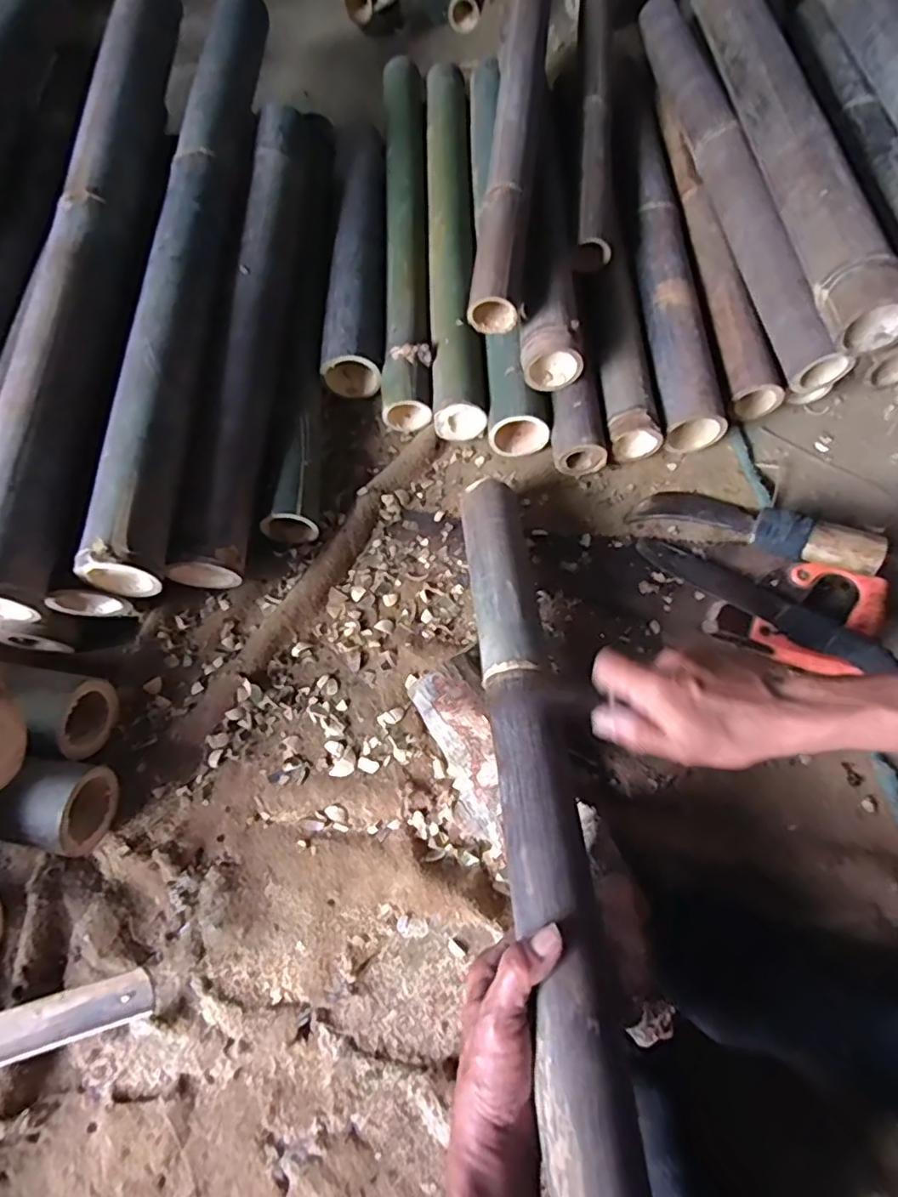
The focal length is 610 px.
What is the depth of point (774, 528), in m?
0.620
